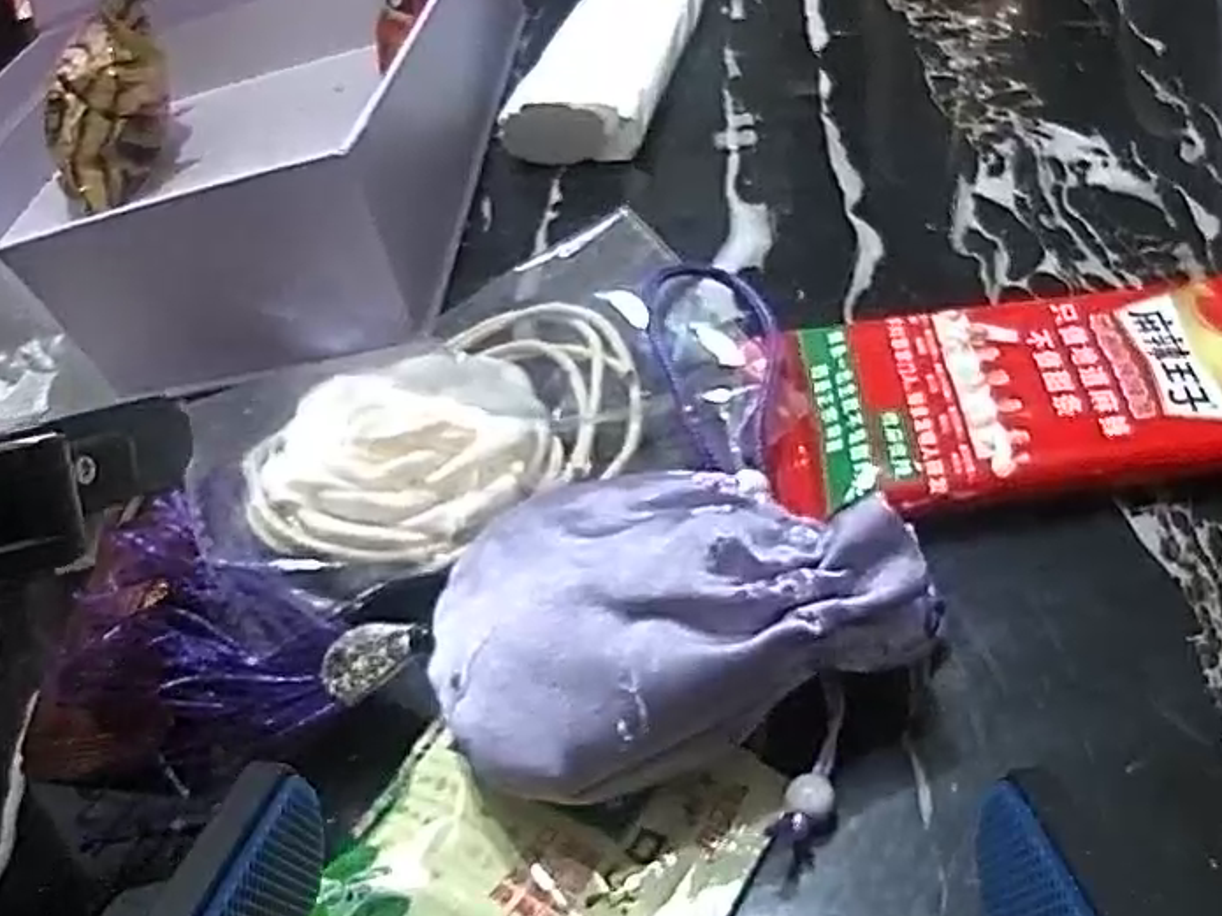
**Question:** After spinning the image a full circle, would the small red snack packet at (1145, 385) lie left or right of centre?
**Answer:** Right

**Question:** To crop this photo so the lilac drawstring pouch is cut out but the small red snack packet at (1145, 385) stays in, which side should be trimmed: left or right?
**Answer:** Left

